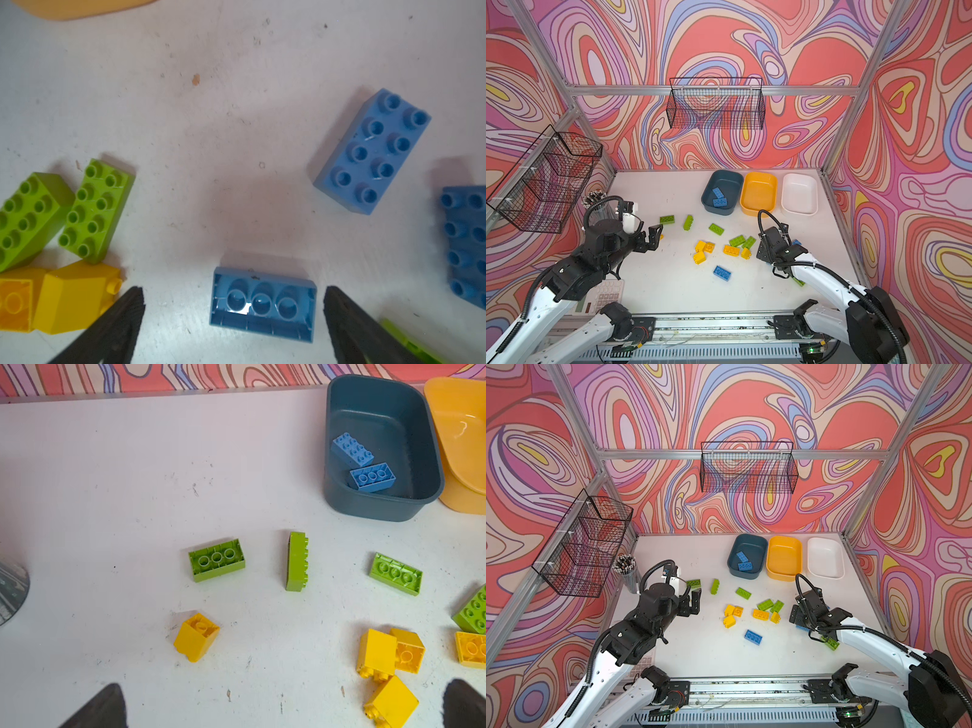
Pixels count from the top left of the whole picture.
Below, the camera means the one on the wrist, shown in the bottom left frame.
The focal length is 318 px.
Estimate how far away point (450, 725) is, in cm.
9.0
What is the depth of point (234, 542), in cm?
40.3
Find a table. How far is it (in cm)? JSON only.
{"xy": [117, 490], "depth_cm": 45.3}
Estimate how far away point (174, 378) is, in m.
0.589
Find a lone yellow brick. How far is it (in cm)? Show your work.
Pixel: (197, 636)
Edges: (181, 627), (209, 647)
Apparent size = √((209 - 181)² + (647 - 627)²) = 34 px
Physical size ≈ 3.6 cm
Distance = focal length · physical size / apparent size = 318 · 3.6 / 34 = 33.7 cm
